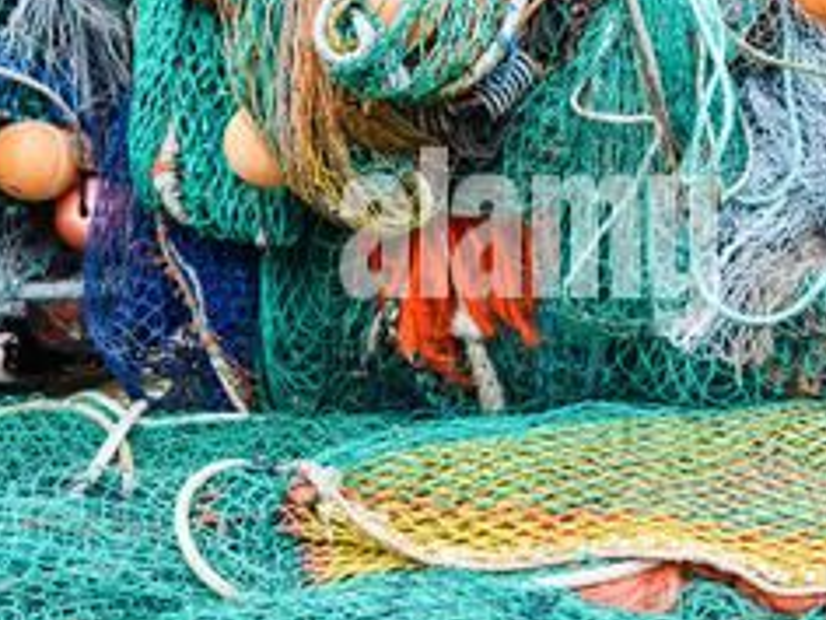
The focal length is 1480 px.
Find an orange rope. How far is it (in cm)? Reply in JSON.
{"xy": [460, 292], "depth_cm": 366.0}
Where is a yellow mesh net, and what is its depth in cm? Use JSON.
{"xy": [719, 499], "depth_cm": 329.0}
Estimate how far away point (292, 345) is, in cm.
386.7
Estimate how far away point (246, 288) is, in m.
3.942
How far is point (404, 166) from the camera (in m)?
3.504
